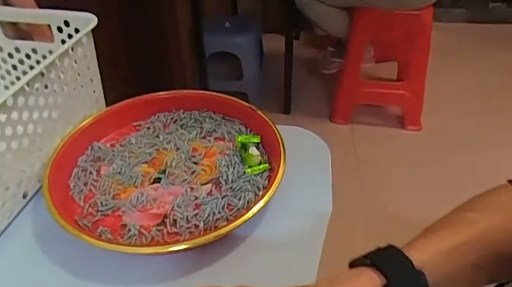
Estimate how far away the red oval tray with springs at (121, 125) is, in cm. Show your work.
Edge pixels: (44, 197), (285, 149)
Real size ≈ 24.2 cm
Apparent size = sqrt((285 - 44)^2 + (197 - 149)^2) = 246 px
Focal length ≈ 420 px
Distance = focal length * real size / apparent size = 420 * 24.2 / 246 = 41.3 cm
